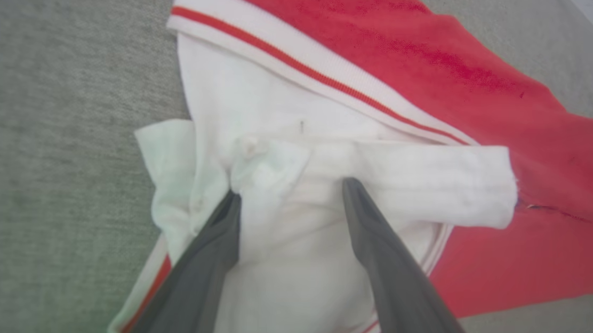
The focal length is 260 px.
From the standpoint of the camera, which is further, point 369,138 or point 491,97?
point 491,97

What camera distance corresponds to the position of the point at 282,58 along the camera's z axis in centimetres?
10.6

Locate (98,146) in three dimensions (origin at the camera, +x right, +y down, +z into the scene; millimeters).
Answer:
(-64, -6, 86)

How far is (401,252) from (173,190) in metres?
0.075

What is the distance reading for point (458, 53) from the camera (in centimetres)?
13.9

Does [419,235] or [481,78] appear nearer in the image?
[419,235]

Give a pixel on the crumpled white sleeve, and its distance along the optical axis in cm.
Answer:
(395,181), 10.4 cm

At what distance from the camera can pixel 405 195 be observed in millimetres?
104

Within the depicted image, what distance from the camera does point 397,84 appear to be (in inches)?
4.99

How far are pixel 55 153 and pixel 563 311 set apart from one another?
0.344 meters

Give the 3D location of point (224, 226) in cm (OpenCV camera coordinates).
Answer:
(-2.1, 1.8, 7.8)

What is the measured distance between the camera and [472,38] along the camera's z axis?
0.478 ft

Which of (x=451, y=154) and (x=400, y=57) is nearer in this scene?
(x=451, y=154)

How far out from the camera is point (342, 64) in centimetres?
11.6

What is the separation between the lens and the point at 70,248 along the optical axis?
0.267 feet

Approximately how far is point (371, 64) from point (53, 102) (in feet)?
0.402

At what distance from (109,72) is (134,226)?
52 millimetres

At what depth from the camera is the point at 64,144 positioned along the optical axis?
8.2cm
